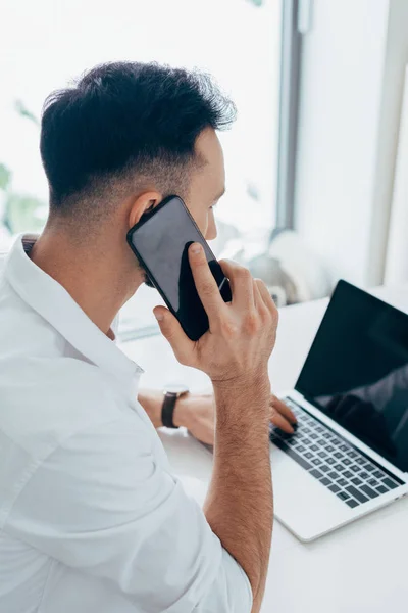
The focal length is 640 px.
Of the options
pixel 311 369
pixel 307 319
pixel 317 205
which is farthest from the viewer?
pixel 317 205

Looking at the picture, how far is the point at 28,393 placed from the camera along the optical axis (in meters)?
0.64

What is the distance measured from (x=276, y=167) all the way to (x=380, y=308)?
1.16 m

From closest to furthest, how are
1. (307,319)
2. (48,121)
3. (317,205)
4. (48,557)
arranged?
(48,557) < (48,121) < (307,319) < (317,205)

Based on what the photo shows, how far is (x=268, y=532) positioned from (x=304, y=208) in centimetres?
147

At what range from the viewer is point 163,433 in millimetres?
1069

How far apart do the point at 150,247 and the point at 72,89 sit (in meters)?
0.22

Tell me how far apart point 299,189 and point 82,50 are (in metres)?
0.80

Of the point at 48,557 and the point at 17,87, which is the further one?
the point at 17,87

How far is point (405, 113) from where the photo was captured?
5.57ft

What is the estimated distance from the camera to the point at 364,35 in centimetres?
168

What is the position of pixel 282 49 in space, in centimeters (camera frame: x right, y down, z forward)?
(24, -78, 195)

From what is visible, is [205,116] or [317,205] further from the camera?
[317,205]

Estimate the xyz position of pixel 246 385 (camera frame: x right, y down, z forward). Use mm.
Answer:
(56, 104, 845)

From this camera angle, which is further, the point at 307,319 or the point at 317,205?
the point at 317,205

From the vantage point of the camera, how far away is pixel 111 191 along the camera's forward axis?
2.53 ft

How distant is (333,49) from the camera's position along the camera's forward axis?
1812 millimetres

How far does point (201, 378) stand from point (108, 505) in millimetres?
630

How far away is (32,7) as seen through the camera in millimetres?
1603

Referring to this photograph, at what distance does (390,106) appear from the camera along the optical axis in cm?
171

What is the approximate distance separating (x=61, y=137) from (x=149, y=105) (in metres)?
0.11

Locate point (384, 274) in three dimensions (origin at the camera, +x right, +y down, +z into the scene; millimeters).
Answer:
(538, -96, 1924)

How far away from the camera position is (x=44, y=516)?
616 mm
